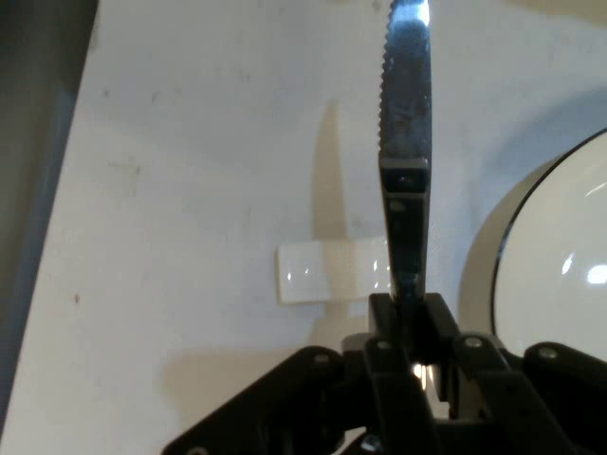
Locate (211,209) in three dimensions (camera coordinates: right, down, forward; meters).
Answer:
(-0.052, -0.010, 0.319)

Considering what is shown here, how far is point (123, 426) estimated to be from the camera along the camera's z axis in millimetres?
311

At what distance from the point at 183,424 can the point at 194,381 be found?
0.023m

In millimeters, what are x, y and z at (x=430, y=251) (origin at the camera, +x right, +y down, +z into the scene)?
(66, 13, 300)

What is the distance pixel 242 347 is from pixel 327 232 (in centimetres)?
7.7

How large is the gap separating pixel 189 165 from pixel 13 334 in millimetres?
141

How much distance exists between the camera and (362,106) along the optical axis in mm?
314

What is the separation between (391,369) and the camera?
0.125 m

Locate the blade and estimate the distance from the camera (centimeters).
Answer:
(407, 85), 13.9 centimeters

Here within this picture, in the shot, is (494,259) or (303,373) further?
(494,259)

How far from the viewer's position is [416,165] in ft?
0.450

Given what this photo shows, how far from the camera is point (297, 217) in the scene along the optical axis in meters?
0.312

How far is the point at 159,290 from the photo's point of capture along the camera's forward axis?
0.317m

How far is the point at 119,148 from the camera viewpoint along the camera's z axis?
33.0 centimetres

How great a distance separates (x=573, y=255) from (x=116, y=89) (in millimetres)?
263

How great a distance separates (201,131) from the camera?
1.067 feet

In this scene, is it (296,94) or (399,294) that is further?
(296,94)

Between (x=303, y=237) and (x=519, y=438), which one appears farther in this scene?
(x=303, y=237)
